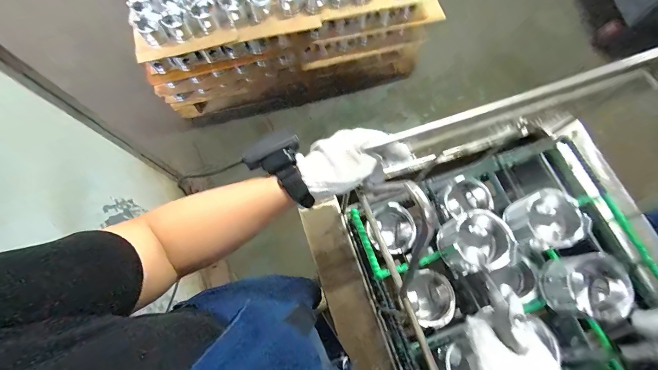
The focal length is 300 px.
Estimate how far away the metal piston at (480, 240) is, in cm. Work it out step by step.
Edges: (436, 242), (516, 242)
Physical size ≈ 13.5 cm
Size in the image = 516 - 436 = 80 px
Depth = focal length · physical size / size in the image = 300 · 13.5 / 80 = 50.6 cm
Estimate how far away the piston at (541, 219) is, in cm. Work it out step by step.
Edges: (517, 240), (577, 202)
Physical size ≈ 12.5 cm
Size in the image = √((577 - 517)² + (240 - 202)²) = 71 px
Depth = focal length · physical size / size in the image = 300 · 12.5 / 71 = 52.8 cm
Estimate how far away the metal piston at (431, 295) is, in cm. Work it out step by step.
Edges: (428, 268), (428, 328)
Physical size ≈ 11.0 cm
Size in the image = 328 - 268 = 60 px
Depth = focal length · physical size / size in the image = 300 · 11.0 / 60 = 55.0 cm
